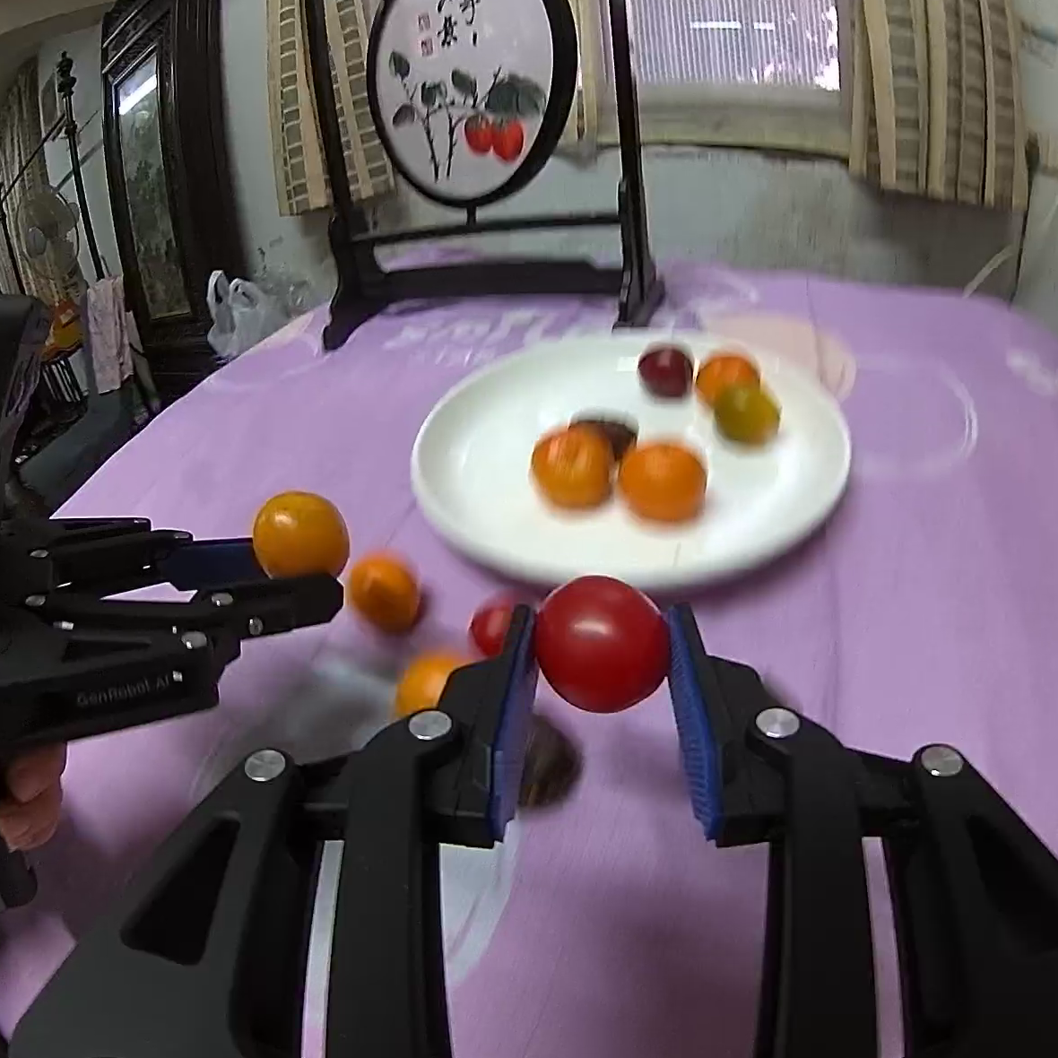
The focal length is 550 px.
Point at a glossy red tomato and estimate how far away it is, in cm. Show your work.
Position in the image: (602, 641)
Edges: (562, 585), (639, 701)
Apparent size = √((639 − 562)² + (701 − 585)²) = 139 px
Real size ≈ 2.9 cm
Depth = focal length × real size / apparent size = 550 × 2.9 / 139 = 11.5 cm
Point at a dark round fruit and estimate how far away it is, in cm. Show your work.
Position in the image: (667, 370)
Edges: (638, 372), (693, 372)
Apparent size = 693 − 638 = 55 px
Real size ≈ 3.8 cm
Depth = focal length × real size / apparent size = 550 × 3.8 / 55 = 38.0 cm
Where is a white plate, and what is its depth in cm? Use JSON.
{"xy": [767, 496], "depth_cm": 29.9}
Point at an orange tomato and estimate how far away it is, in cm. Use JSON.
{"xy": [299, 532], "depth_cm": 16.6}
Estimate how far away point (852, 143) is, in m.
0.745
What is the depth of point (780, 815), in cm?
6.1
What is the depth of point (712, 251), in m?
1.049
